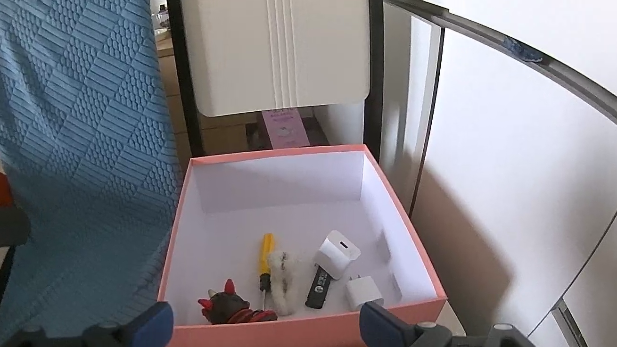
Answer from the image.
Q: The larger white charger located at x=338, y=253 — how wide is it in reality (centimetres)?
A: roughly 4.7 centimetres
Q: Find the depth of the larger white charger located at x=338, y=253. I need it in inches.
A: roughly 18.7 inches
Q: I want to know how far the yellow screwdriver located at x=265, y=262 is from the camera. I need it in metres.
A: roughly 0.512 metres
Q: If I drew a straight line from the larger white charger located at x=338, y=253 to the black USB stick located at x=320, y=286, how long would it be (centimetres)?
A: roughly 5.2 centimetres
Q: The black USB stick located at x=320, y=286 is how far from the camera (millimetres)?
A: roughly 466 millimetres
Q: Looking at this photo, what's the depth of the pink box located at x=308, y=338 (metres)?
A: roughly 0.339 metres
